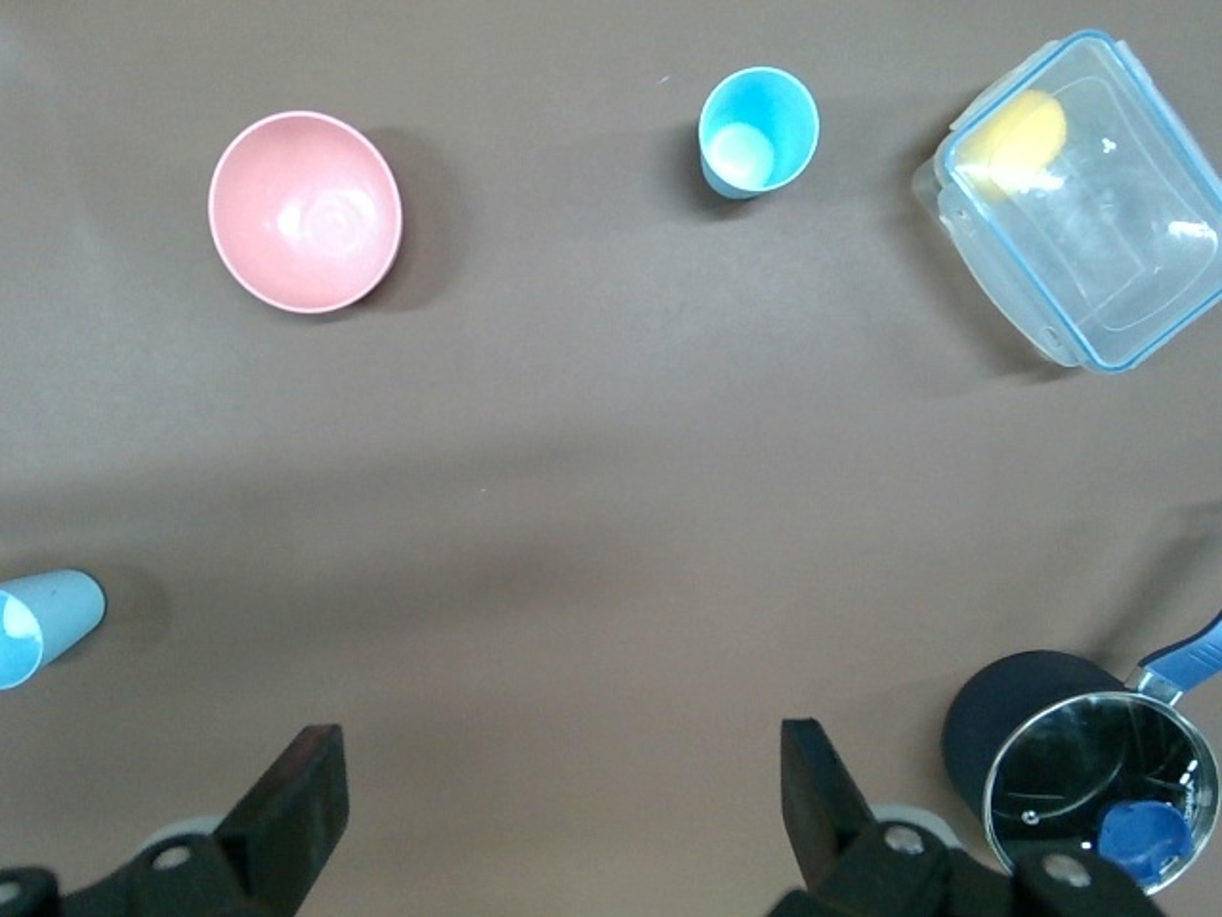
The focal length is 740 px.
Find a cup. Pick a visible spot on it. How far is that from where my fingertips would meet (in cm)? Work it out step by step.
Where the fingertips would meet: at (566, 730), depth ≈ 16.4 cm
Cup: at (760, 115), depth ≈ 52.8 cm
Ahead = object depth - fingertip depth = 52.8 - 16.4 = 36.4 cm
Right of the fingertips ≈ 11.5 cm
Down from the fingertips ≈ -30.8 cm
Straight-line distance = √(ahead² + right² + down²) = √(36.4² + 11.5² + (-30.8)²) = 49.0 cm
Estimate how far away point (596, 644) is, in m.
0.61
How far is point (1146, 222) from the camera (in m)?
0.50
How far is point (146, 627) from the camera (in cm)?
61.4
